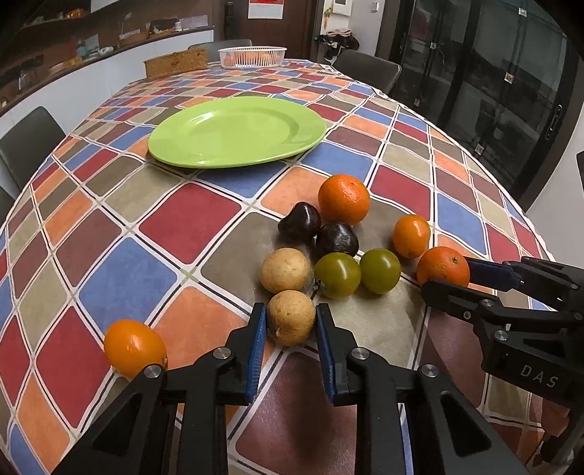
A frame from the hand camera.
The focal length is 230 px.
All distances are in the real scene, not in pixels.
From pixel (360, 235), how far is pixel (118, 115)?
around 566 mm
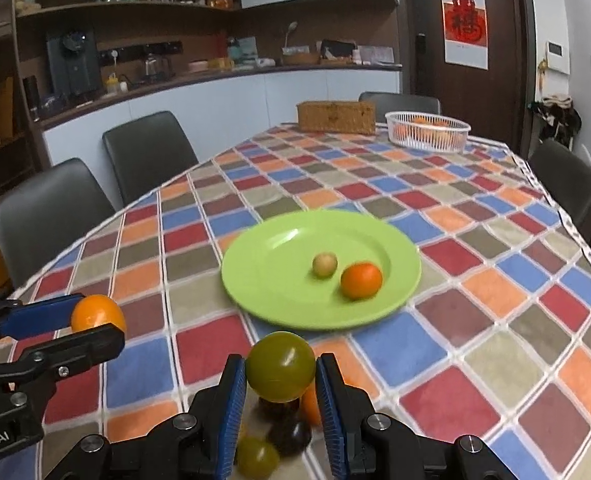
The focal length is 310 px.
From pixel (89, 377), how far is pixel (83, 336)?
around 184 mm
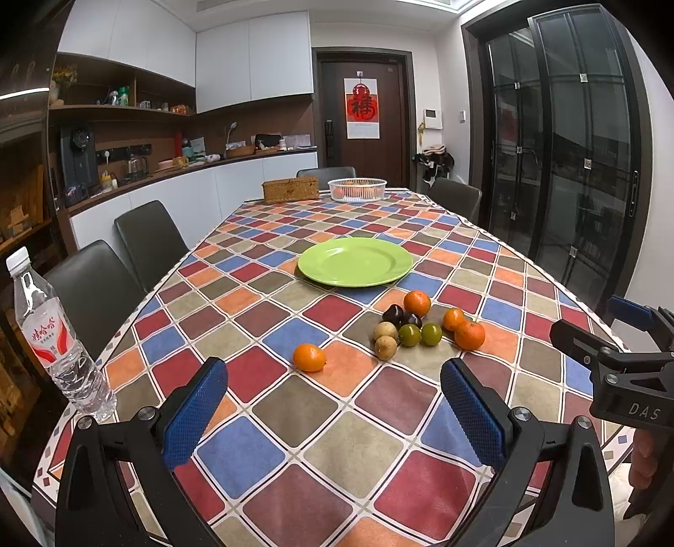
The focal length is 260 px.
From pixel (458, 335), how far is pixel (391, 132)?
around 2627 mm
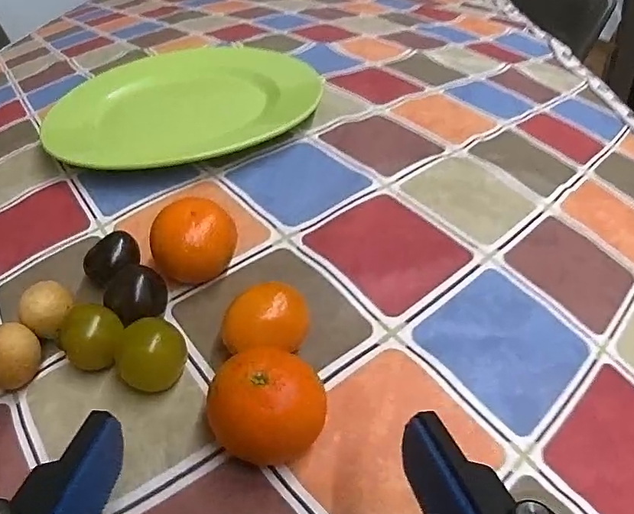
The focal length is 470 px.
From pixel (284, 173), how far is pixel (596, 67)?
around 1976 mm
